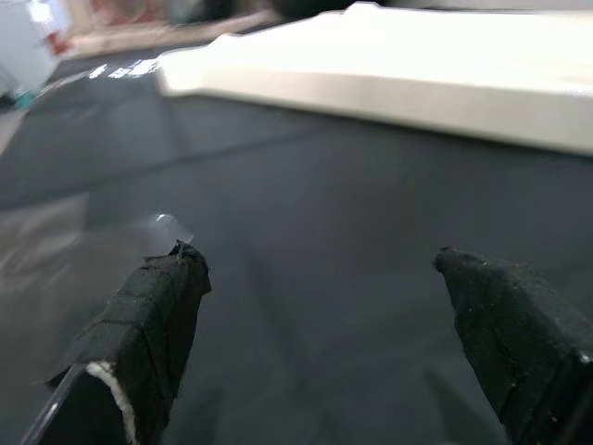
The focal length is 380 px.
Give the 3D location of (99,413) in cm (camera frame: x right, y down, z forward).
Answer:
(-3.1, 2.9, 5.8)

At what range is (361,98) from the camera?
0.32 meters

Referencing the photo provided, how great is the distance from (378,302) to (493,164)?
0.14 meters

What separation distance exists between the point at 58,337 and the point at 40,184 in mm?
163

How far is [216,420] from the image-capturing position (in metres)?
0.12

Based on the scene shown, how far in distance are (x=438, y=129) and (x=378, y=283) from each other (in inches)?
6.70

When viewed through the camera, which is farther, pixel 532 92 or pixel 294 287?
pixel 532 92

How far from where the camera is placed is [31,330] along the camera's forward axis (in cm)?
15.0

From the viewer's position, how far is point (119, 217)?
8.56 inches

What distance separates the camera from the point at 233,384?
12.8 cm

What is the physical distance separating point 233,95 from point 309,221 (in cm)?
24.1

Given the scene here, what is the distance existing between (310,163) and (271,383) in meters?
0.16

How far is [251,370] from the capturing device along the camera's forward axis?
0.432 feet

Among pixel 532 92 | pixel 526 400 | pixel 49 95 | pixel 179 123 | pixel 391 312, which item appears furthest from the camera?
pixel 49 95

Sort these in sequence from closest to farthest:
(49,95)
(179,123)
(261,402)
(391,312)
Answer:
1. (261,402)
2. (391,312)
3. (179,123)
4. (49,95)

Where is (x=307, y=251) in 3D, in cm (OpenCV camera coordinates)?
(0.4, 1.3, 18.1)

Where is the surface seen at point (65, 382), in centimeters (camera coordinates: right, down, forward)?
(-3.3, 2.3, 5.4)

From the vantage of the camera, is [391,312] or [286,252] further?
[286,252]

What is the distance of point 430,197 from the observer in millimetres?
209

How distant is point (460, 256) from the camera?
94 millimetres

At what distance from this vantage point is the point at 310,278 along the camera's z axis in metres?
0.17

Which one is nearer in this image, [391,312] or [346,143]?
[391,312]

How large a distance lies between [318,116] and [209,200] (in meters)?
0.14
